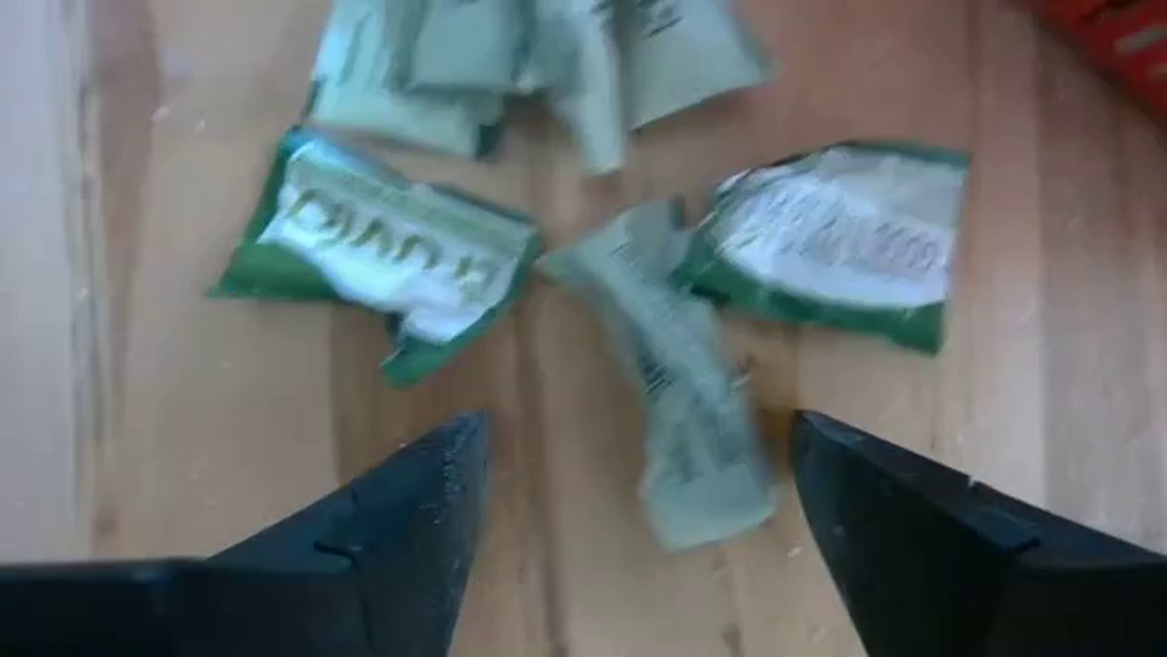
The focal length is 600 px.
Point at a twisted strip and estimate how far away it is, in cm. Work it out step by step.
Position in the image: (679, 391)
Edges: (607, 224), (735, 534)
Size in the image = sqrt((735 - 607)^2 + (534 - 224)^2) = 335 px
Actual size: about 6.1 cm
Depth = focal length * actual size / size in the image = 600 * 6.1 / 335 = 10.9 cm
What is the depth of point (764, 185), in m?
0.104
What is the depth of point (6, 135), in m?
0.117
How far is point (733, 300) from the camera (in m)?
0.104
